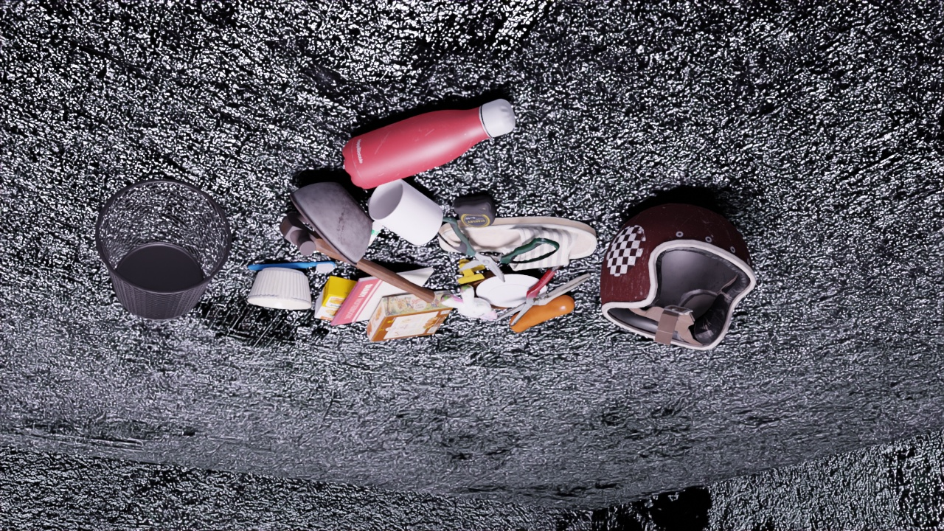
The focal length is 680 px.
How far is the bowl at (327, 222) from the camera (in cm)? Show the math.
Edges: (301, 187), (363, 256)
True size across the line of sight ~ 14.1 cm
Apparent size = sqrt((363 - 301)**2 + (256 - 187)**2) = 93 px
Distance from the camera = focal length * true size / apparent size = 680 * 14.1 / 93 = 103.1 cm
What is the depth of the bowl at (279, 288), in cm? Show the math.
Edges: (248, 296), (311, 301)
True size across the line of sight ~ 12.0 cm
Apparent size = sqrt((311 - 248)**2 + (301 - 296)**2) = 63 px
Distance from the camera = focal length * true size / apparent size = 680 * 12.0 / 63 = 129.5 cm
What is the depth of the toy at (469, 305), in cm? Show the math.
Edges: (448, 294), (494, 320)
True size across the line of sight ~ 10.3 cm
Apparent size = sqrt((494 - 448)**2 + (320 - 294)**2) = 53 px
Distance from the camera = focal length * true size / apparent size = 680 * 10.3 / 53 = 132.2 cm
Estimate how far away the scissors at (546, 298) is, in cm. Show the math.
Edges: (510, 321), (589, 274)
True size across the line of sight ~ 17.4 cm
Apparent size = sqrt((589 - 510)**2 + (321 - 274)**2) = 92 px
Distance from the camera = focal length * true size / apparent size = 680 * 17.4 / 92 = 128.6 cm
